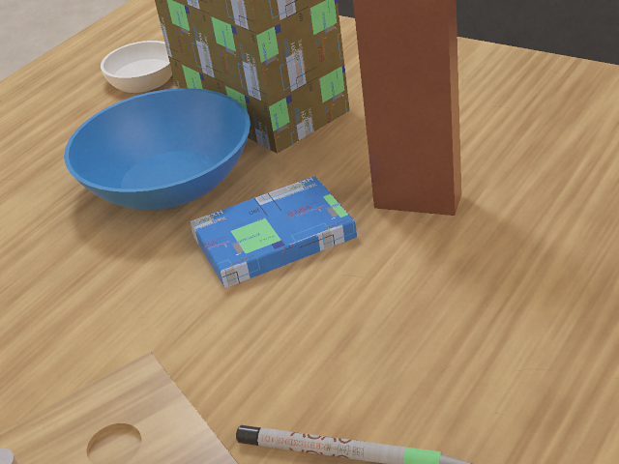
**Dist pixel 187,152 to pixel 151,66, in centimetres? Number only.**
14.2

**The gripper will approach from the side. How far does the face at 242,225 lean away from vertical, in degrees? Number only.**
90

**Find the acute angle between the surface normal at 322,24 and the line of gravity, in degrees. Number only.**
90

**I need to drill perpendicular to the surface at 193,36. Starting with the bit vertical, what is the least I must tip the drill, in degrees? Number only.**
90

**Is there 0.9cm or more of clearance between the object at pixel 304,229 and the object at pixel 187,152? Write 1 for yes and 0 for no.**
1

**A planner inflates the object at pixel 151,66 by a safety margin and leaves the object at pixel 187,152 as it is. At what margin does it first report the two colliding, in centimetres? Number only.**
6.9

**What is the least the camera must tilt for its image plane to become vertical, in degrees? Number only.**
38

